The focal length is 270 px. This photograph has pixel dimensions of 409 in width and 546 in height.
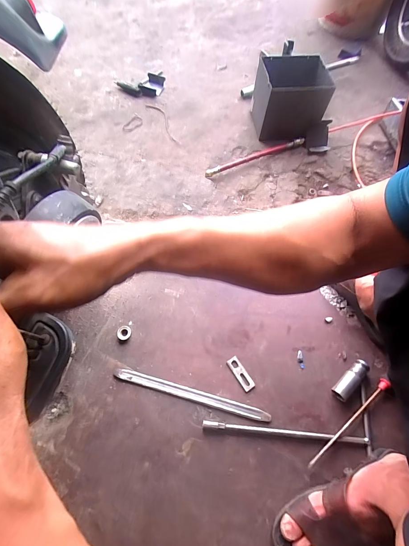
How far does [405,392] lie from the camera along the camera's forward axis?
331mm

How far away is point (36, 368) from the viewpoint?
0.810ft

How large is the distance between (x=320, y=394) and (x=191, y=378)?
23.6 cm

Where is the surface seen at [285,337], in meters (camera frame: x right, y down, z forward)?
(0.161, 0.128, 0.532)

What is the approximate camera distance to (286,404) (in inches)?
18.85

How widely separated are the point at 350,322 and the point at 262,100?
0.652m

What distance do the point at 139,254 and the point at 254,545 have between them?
1.627 feet

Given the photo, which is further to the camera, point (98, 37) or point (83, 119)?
point (98, 37)

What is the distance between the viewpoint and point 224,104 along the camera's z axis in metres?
0.860

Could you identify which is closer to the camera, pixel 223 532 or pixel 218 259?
pixel 218 259

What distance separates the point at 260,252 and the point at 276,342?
1.169ft

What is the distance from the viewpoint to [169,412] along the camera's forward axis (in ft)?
1.560

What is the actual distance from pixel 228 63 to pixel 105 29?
1.844ft

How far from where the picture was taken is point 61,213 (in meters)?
0.260

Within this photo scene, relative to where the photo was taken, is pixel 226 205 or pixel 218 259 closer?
pixel 218 259

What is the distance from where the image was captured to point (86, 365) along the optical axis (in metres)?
0.507

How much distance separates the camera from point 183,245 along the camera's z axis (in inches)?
7.83

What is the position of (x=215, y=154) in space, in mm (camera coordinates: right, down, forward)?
(33, -344, 778)

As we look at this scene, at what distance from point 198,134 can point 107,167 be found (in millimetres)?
293

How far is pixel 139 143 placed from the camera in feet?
2.579

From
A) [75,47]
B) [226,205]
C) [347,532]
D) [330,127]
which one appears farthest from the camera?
[75,47]

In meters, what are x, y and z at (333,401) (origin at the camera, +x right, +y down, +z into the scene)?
(0.230, 0.230, 0.478)

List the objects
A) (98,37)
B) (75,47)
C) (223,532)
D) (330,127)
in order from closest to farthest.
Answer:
1. (223,532)
2. (330,127)
3. (75,47)
4. (98,37)
